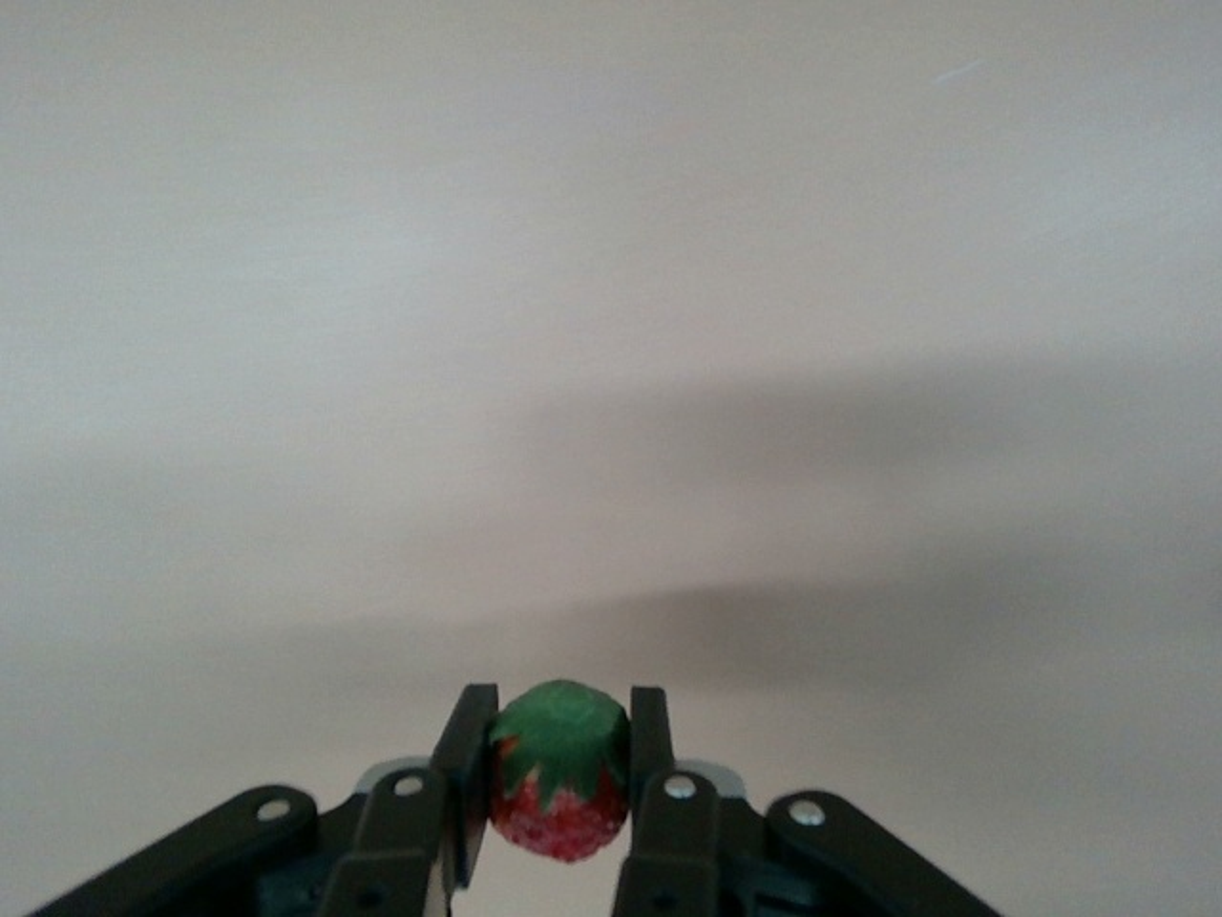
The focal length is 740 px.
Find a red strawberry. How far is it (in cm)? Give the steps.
Position in the image: (558, 740)
Endpoints: (558, 681), (558, 858)
Apparent size = 858 - 681 = 177 px
Real size ≈ 3.2 cm
Distance from the camera = focal length * real size / apparent size = 740 * 3.2 / 177 = 13.4 cm
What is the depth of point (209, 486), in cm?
24.9
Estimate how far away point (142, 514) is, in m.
0.252
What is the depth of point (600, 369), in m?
0.237
